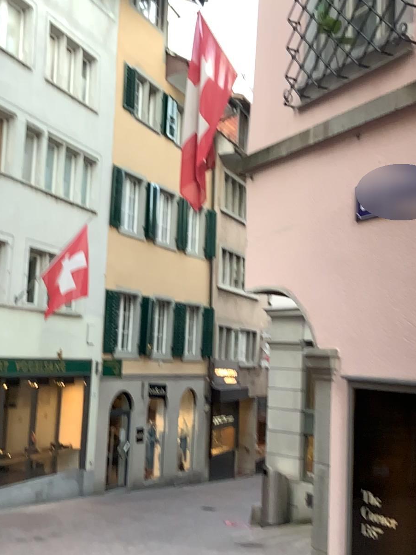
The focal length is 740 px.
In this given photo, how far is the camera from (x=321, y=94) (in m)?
4.84

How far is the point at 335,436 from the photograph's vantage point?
4511 millimetres

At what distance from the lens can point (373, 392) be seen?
4.21 m

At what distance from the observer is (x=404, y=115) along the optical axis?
4197 millimetres

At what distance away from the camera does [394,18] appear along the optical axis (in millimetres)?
4303

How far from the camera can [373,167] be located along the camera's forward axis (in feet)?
14.4
